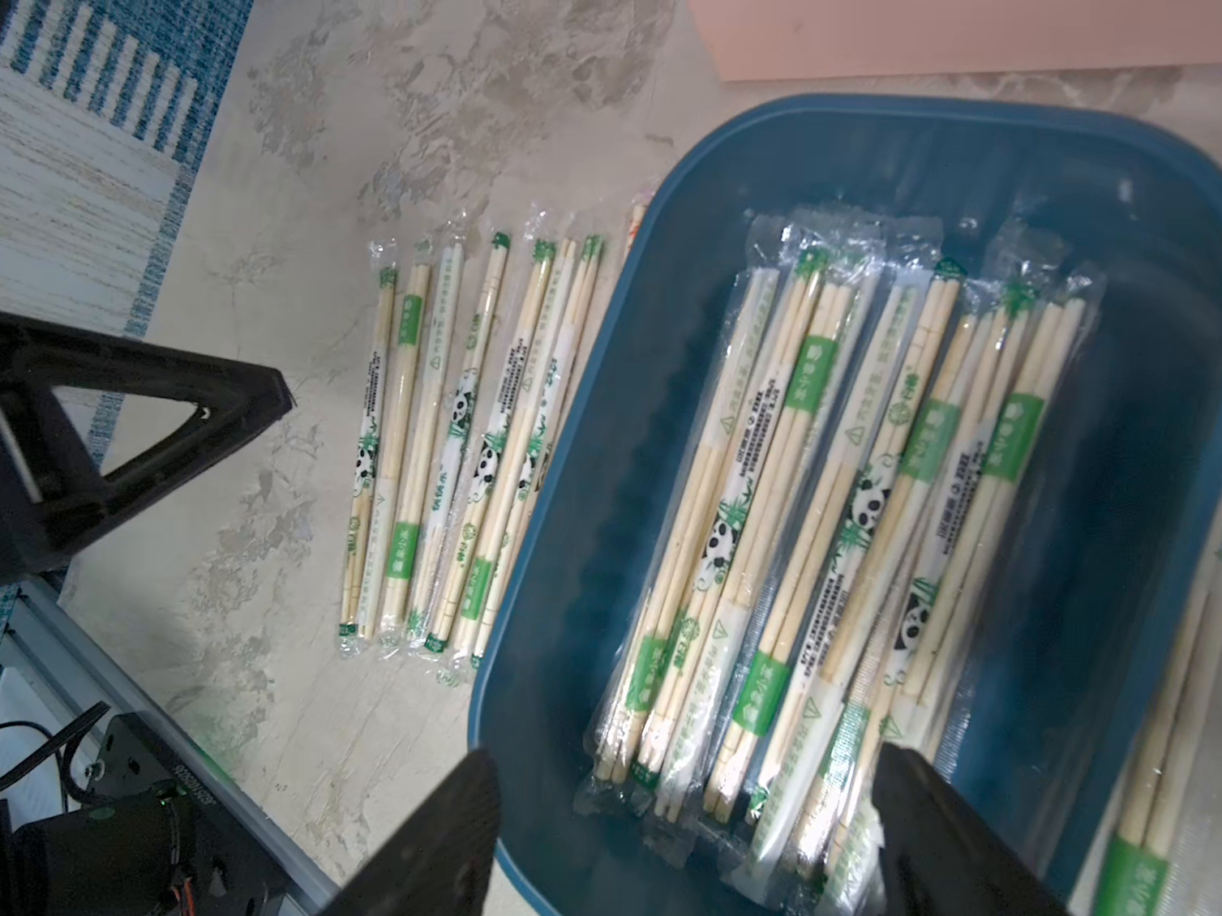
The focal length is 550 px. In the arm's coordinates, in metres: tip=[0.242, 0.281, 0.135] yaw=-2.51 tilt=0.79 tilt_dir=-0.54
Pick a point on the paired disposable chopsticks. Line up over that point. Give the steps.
Paired disposable chopsticks: at (832, 505)
Where the gripper would land: (802, 714)
Offset right in the image: about 0.014 m
Offset up in the image: about 0.068 m
Image right, in the arm's axes = (cos(yaw), sin(yaw)) = (cos(-2.51), sin(-2.51)) = (-0.807, -0.590)
Image up, in the arm's axes = (-sin(yaw), cos(yaw)) = (0.590, -0.807)
Move = offset right * image right + offset up * image up = 0.014 * (-0.807, -0.590) + 0.068 * (0.590, -0.807) = (0.029, -0.063) m
Target = tip + move = (0.242, 0.281) + (0.029, -0.063) = (0.271, 0.218) m
Distance to move = sqrt(0.029^2 + (-0.063)^2) = 0.069 m
Lined up already (within 0.02 m)? 0.069 >= 0.02, so no
